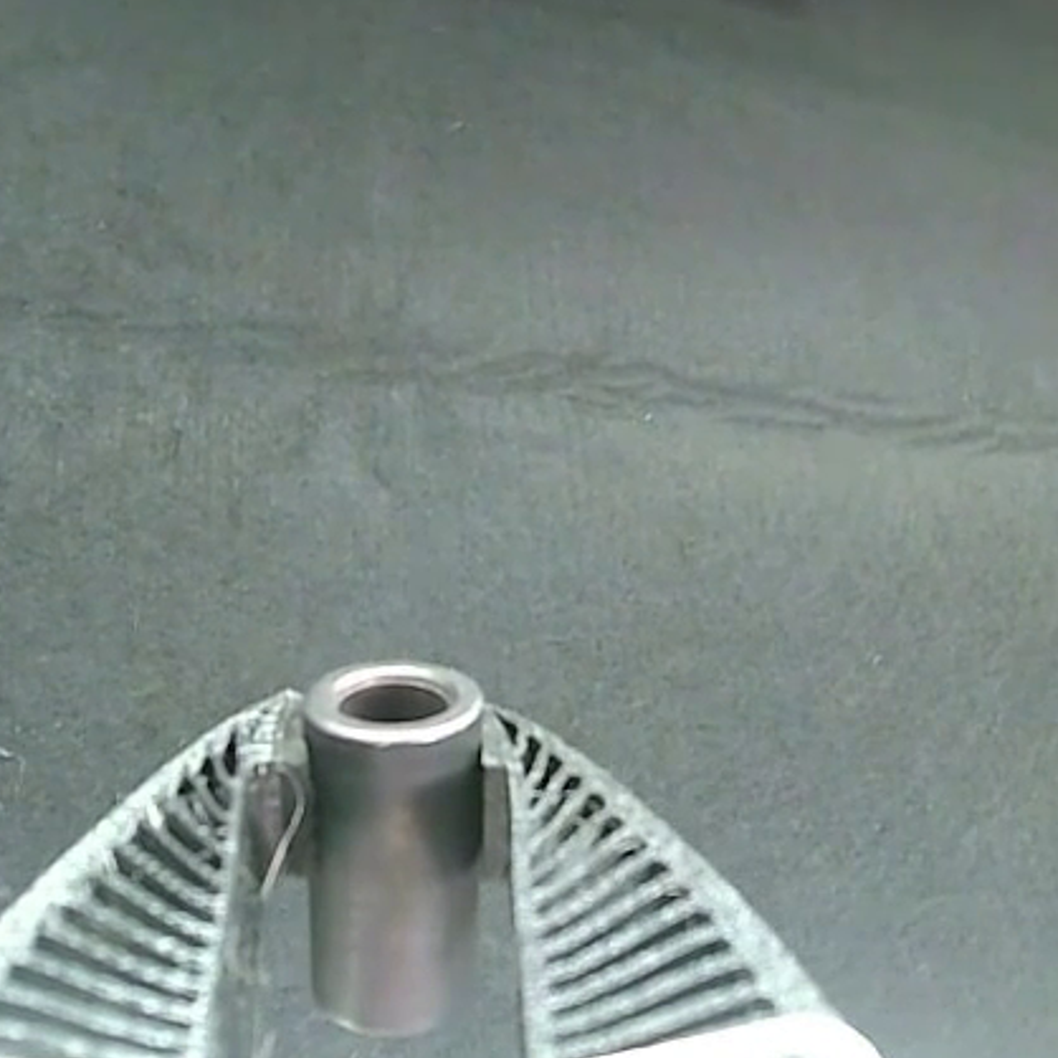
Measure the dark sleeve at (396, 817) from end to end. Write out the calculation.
Actual size ≈ 4.2 cm
Opposite edges: (396, 664), (396, 1036)
Size in the image = 1036 − 664 = 372 px
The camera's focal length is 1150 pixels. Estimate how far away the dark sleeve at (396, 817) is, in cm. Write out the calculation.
Depth = focal length × actual size / size in the image = 1150 × 4.2 / 372 = 13.0 cm
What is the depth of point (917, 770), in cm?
33.3
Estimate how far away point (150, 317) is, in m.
0.302
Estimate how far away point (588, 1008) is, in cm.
8.9
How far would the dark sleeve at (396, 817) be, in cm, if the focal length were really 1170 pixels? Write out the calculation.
Depth = focal length × actual size / size in the image = 1170 × 4.2 / 372 = 13.2 cm
